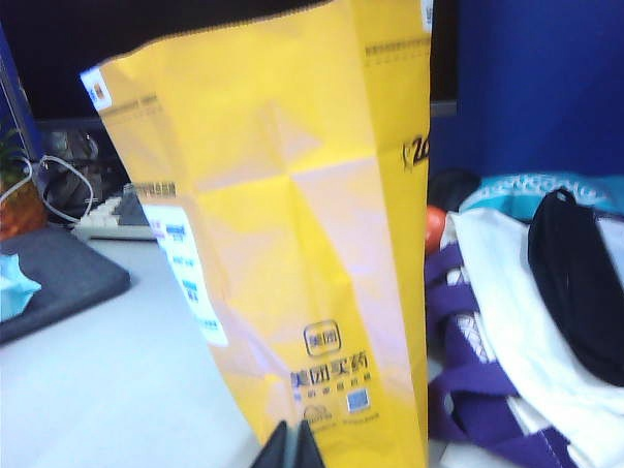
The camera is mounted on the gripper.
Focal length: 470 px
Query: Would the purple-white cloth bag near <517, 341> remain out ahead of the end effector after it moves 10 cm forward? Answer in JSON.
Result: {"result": true}
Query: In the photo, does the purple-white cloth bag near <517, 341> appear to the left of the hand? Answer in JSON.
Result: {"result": false}
